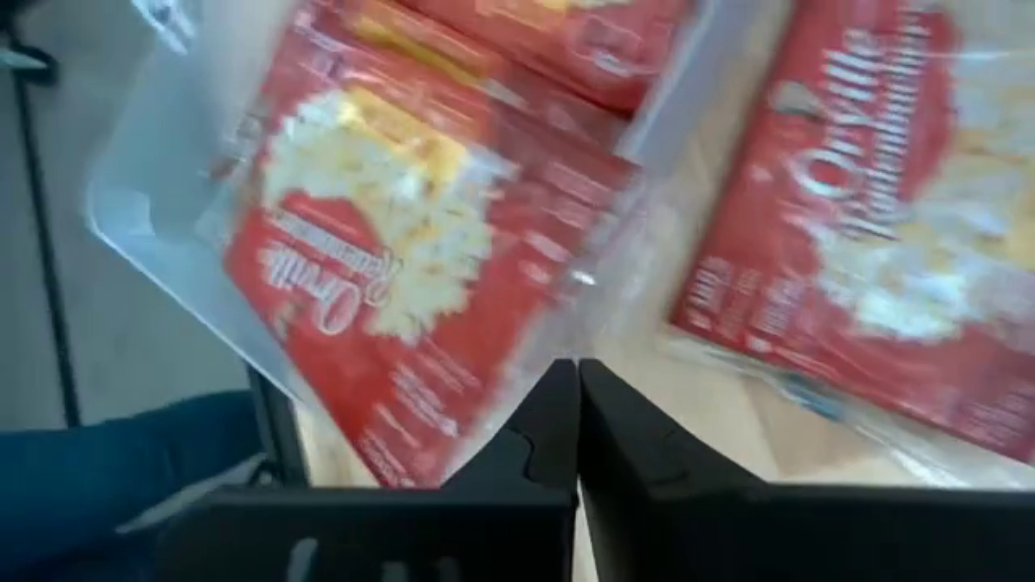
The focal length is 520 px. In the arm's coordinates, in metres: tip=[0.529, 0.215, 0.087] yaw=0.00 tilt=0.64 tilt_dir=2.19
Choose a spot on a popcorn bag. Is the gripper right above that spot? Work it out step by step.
Popcorn bag: pixel (372, 264)
Going straight down, the gripper lands at: (648, 378)
Offset right in the picture ≈ -0.083 m
Offset up in the picture ≈ 0.039 m
Picture right, in the arm's axes = (cos(yaw), sin(yaw)) = (cos(0.00), sin(0.00)) = (1.000, 0.000)
Picture up, in the arm's axes = (-sin(yaw), cos(yaw)) = (0.000, 1.000)
Move = offset right × picture right + offset up × picture up = -0.083 × (1.000, 0.000) + 0.039 × (0.000, 1.000) = (-0.083, 0.039) m
Target = tip + move = (0.529, 0.215) + (-0.083, 0.039) = (0.446, 0.254) m
Length of the move = √((-0.083)² + 0.039²) = 0.092 m
Lined up (within 0.02 m)? 0.092 ≥ 0.02, so no
